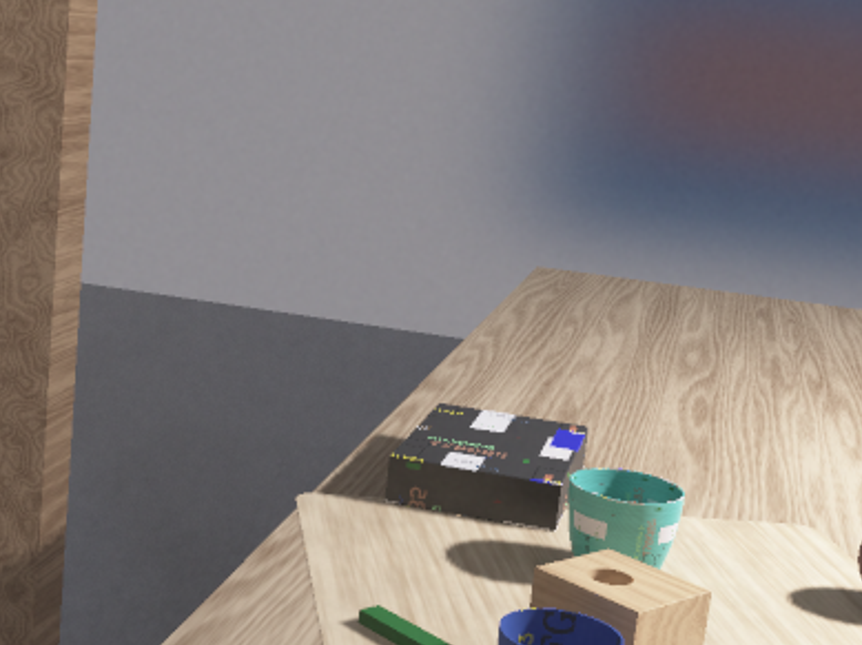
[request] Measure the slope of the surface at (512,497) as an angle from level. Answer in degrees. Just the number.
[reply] 90
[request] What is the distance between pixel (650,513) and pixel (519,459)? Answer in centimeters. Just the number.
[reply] 17.2
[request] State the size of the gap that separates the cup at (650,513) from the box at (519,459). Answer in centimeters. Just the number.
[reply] 3.9
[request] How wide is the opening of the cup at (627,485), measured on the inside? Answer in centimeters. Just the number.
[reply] 7.3
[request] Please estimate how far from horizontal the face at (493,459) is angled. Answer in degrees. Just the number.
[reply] 0
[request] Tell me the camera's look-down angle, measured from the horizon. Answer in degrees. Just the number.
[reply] 11
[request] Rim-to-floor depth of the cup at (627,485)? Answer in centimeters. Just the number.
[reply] 5.3
